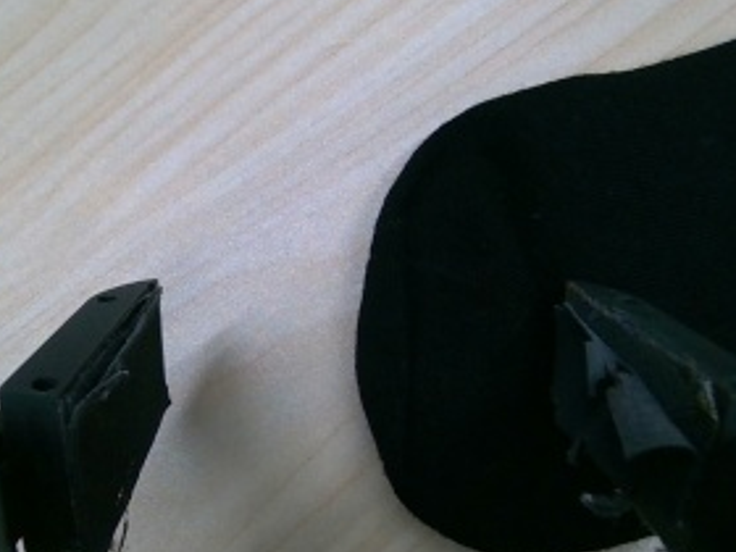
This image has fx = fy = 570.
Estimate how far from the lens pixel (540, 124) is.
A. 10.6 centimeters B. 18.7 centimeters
A
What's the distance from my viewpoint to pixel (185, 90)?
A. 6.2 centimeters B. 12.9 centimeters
B
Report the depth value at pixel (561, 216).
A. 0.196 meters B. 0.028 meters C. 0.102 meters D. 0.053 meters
C
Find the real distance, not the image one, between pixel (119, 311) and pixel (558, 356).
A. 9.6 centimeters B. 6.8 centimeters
B
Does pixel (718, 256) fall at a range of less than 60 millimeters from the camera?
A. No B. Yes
A
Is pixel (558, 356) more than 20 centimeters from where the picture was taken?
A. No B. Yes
A
